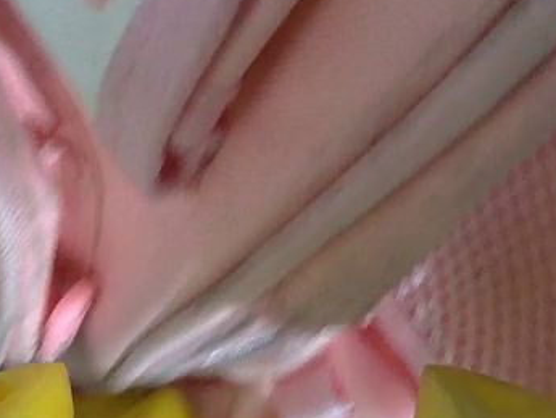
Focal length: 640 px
Question: Could you estimate how far point (356,262) is from the camera?
Options: 10.5cm | 17.6cm
Answer: 10.5cm

Question: what depth is point (332,259) at
Options: 10.7cm | 5.2cm
Answer: 10.7cm

Question: What is the depth value of point (347,299)?
Options: 10.9cm | 15.7cm
Answer: 10.9cm

Question: camera to point (411,207) distance pls
Options: 9.7cm | 40.0cm | 24.9cm | 15.5cm
Answer: 9.7cm

